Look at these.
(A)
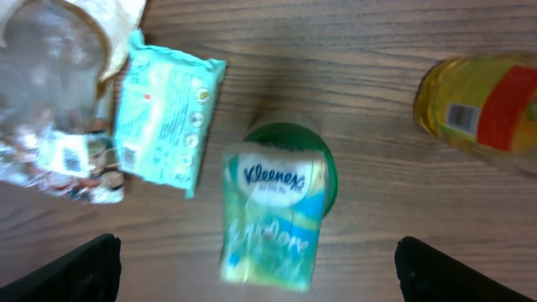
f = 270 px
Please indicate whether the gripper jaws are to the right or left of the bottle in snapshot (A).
left

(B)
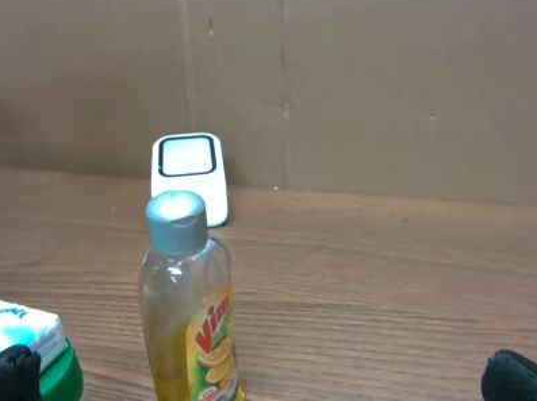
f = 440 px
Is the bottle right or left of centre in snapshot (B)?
left

